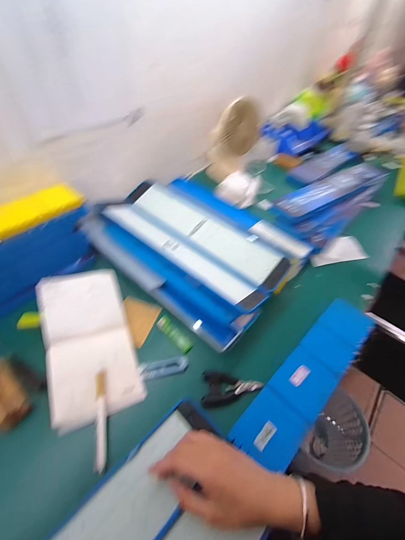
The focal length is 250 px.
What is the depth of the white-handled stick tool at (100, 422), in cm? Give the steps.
Edges: (101, 371), (101, 473)
True size across the line of sight ~ 14.6 cm
Size in pixels = 473 - 371 = 102 px
Distance = focal length * true size / size in pixels = 250 * 14.6 / 102 = 35.8 cm
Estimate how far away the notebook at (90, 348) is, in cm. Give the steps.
Edges: (63, 276), (87, 424)
True size across the line of sight ~ 25.3 cm
Size in pixels = sqrt((87 - 63)**2 + (424 - 276)**2) = 150 px
Distance = focal length * true size / size in pixels = 250 * 25.3 / 150 = 42.2 cm
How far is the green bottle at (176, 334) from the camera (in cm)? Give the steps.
Edges: (159, 319), (190, 350)
True size across the line of sight ~ 8.0 cm
Size in pixels = sqrt((190 - 159)**2 + (350 - 319)**2) = 44 px
Distance = focal length * true size / size in pixels = 250 * 8.0 / 44 = 45.5 cm
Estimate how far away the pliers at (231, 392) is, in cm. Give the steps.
Edges: (204, 381), (263, 384)
True size across the line of sight ~ 9.5 cm
Size in pixels = sqrt((263 - 204)**2 + (384 - 381)**2) = 59 px
Distance = focal length * true size / size in pixels = 250 * 9.5 / 59 = 40.3 cm
